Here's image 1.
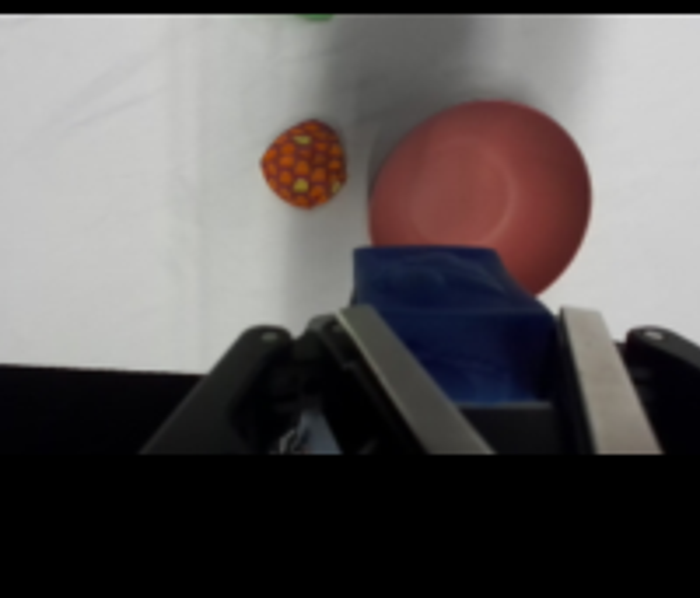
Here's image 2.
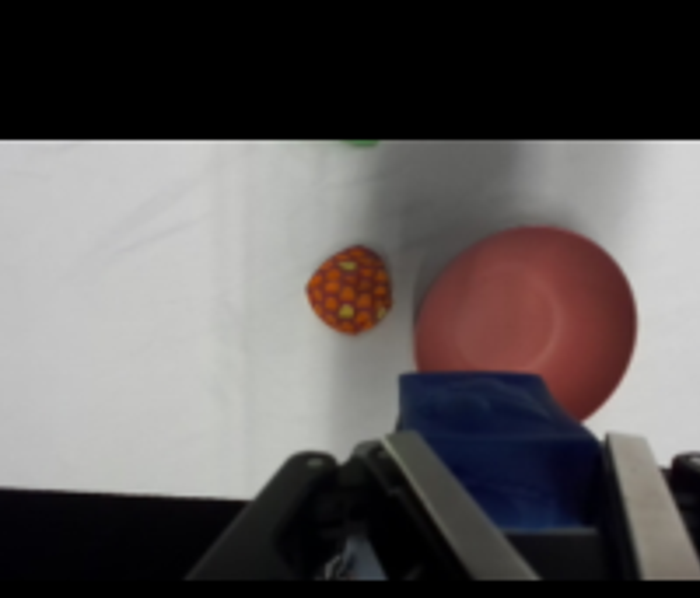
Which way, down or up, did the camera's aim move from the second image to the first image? Down
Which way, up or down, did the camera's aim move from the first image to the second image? Up
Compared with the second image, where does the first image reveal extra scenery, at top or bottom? Bottom
